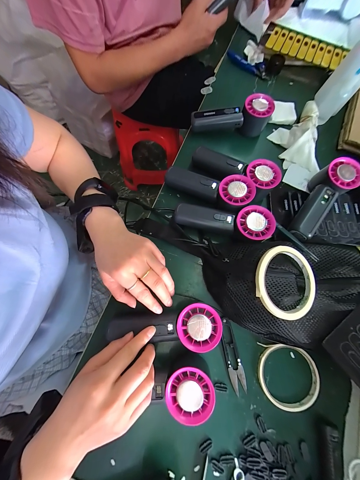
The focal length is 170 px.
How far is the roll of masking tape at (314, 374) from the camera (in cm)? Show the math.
Endpoints: (288, 345), (288, 412)
True span ≈ 9.9 cm
Span in the image = 412 − 345 = 67 px
Distance from the camera = focal length × true span / span in the image = 170 × 9.9 / 67 = 25.1 cm
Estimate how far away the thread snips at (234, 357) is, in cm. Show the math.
Endpoints: (226, 318), (244, 392)
True span ≈ 11.3 cm
Span in the image = √((244 − 226)² + (392 − 318)²) = 76 px
Distance from the camera = focal length × true span / span in the image = 170 × 11.3 / 76 = 25.3 cm
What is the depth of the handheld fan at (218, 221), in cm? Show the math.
Endpoints: (173, 220), (276, 223)
True span ≈ 17.4 cm
Span in the image = √((276 − 173)² + (223 − 220)²) = 103 px
Distance from the camera = focal length × true span / span in the image = 170 × 17.4 / 103 = 28.7 cm
